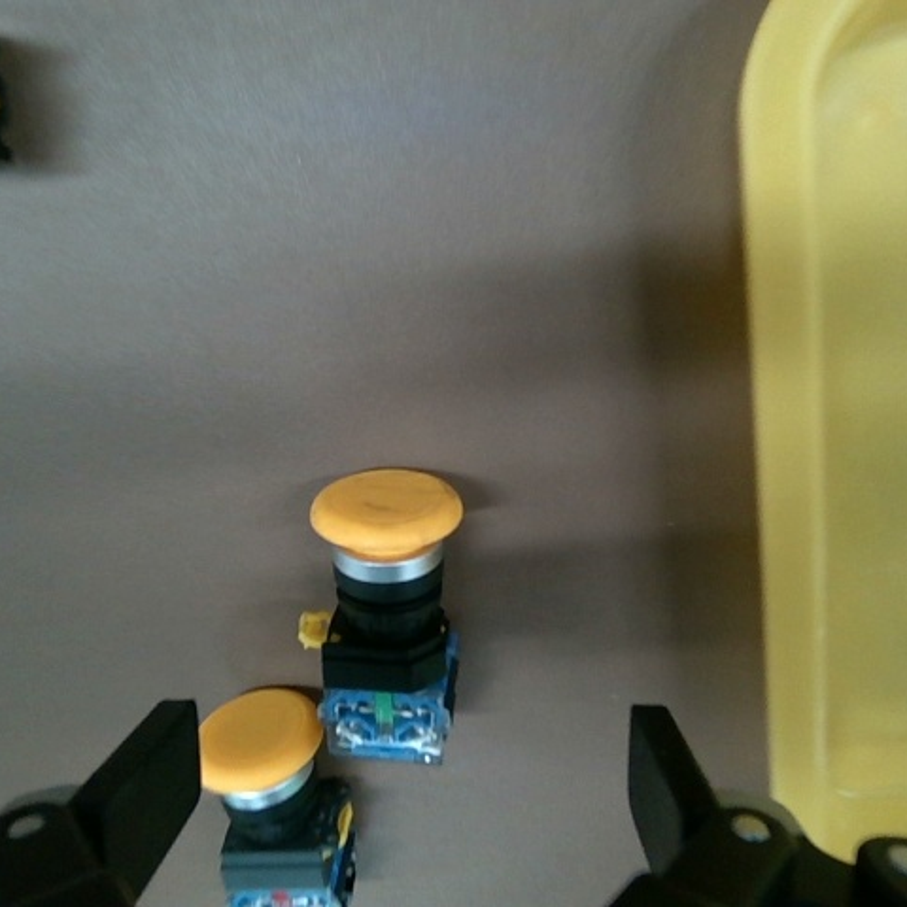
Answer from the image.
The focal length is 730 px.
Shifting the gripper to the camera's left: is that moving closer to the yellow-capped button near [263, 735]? yes
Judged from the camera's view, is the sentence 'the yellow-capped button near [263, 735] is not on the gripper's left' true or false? false
